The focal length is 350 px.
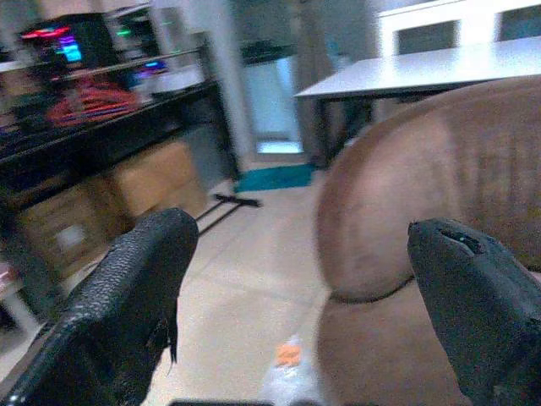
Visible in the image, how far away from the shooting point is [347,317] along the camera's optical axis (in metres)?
0.691

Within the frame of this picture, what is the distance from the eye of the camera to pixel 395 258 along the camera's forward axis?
2.328ft

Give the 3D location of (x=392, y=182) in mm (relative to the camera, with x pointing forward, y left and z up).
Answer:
(701, -235, 42)

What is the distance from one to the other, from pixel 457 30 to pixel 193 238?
5.102ft

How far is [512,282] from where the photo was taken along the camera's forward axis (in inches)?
2.56

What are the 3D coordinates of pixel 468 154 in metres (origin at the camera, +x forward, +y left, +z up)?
(0.712, -0.396, 0.101)

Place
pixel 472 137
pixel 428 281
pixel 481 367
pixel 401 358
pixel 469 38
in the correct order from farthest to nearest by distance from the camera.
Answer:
pixel 469 38, pixel 472 137, pixel 401 358, pixel 428 281, pixel 481 367

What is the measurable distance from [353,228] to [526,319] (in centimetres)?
61.3

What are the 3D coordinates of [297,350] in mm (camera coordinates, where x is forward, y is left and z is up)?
(658, -40, -282)

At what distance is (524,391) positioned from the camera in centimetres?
8.9

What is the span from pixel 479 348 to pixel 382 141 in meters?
0.703

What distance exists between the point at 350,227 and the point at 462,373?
0.599 metres

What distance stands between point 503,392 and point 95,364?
0.075m

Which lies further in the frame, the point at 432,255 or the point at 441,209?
the point at 441,209

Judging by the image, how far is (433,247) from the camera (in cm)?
8.7

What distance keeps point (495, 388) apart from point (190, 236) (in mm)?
79

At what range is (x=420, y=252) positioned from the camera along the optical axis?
9.5cm

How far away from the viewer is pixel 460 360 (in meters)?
0.078

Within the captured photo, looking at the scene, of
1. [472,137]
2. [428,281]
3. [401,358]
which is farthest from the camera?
[472,137]

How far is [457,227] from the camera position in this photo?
3.43 inches

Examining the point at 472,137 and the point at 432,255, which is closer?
the point at 432,255

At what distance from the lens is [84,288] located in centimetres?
6.1

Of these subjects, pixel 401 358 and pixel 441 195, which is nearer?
pixel 401 358
